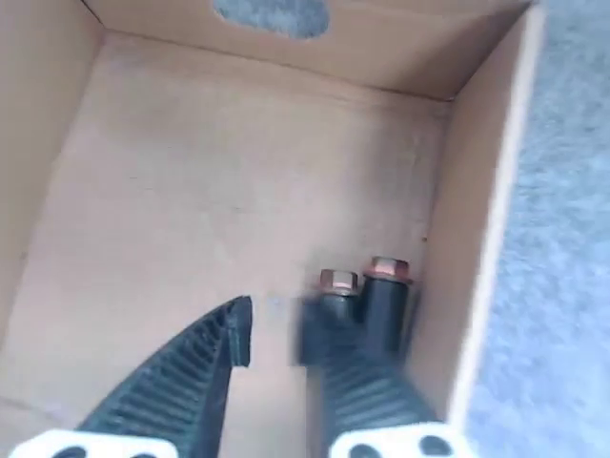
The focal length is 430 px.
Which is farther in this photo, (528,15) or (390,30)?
(390,30)

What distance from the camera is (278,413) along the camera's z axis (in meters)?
0.192

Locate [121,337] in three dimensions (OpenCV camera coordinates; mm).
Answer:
(-81, 54, 202)

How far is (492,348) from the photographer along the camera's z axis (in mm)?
186

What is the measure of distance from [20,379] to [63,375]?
0.022 meters

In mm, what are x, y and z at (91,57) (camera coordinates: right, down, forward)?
(-103, -81, 219)

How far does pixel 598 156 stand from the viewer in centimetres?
19.4

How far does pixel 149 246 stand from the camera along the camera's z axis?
207mm

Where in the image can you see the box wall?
(477, 219)

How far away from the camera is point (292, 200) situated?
0.204 meters

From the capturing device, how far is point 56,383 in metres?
0.202

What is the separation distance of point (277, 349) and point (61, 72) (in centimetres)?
16.3

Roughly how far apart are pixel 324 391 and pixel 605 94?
0.197m

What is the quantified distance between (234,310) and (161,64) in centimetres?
15.5

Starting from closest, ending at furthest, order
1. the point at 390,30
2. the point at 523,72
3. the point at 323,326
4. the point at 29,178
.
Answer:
the point at 323,326, the point at 523,72, the point at 390,30, the point at 29,178

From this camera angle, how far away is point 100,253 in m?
0.209

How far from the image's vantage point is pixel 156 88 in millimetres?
218

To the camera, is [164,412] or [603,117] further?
[603,117]
